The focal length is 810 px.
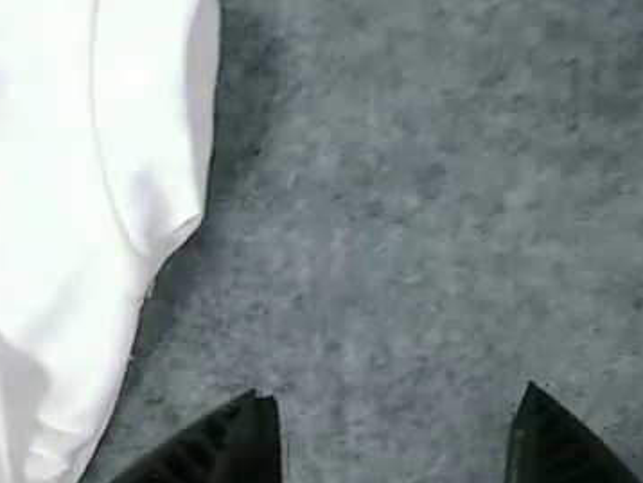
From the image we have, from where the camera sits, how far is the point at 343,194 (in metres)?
0.189

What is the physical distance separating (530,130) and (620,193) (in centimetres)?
2.6

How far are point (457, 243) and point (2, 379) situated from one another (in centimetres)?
11.2

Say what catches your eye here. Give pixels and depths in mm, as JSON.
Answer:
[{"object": "grey table", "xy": [579, 151], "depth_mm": 187}]

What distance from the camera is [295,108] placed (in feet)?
0.605

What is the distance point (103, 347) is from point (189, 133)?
59mm

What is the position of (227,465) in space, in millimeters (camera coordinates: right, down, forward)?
(-13, 32, 113)

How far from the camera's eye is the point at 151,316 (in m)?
0.196

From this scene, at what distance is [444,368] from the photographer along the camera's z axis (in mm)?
199

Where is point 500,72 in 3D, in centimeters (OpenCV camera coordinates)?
(4.0, -3.7, 18.3)

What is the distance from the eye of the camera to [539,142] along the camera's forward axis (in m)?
0.187

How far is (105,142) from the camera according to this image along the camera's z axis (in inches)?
6.69

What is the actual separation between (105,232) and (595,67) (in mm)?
114

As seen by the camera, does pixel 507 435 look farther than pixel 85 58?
Yes

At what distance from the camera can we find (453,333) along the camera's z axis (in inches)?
7.75

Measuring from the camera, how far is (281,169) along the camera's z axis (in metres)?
0.188
